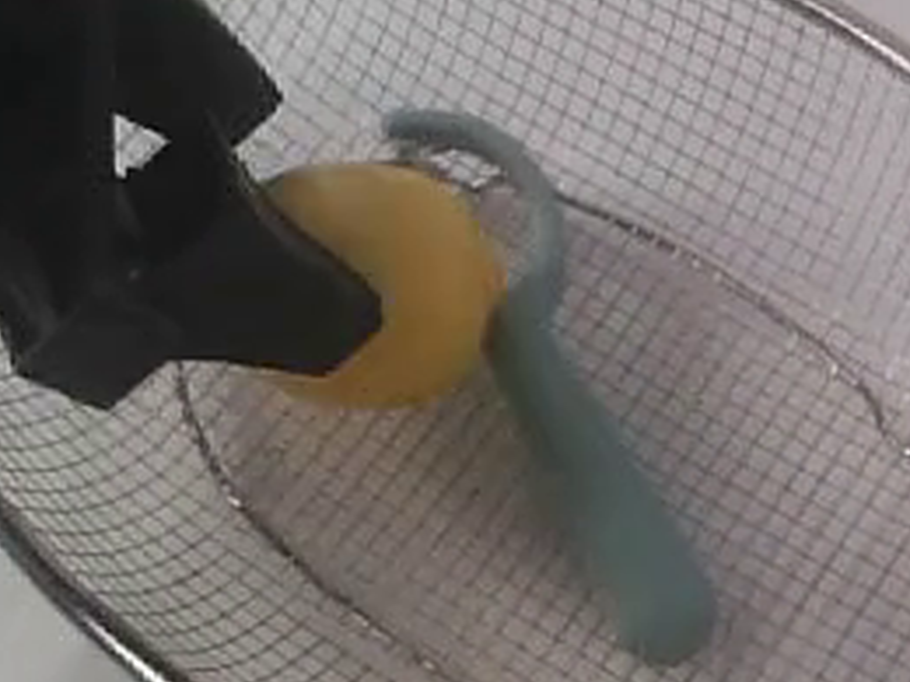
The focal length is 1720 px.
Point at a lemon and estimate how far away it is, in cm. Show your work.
Pixel: (414, 239)
Edges: (381, 166), (394, 403)
Size in pixels = sqrt((394 - 381)**2 + (403 - 166)**2) = 237 px
True size ~ 5.1 cm
Depth = focal length * true size / size in pixels = 1720 * 5.1 / 237 = 37.0 cm
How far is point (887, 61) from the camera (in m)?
0.391
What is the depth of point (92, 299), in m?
0.267
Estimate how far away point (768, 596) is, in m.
0.411
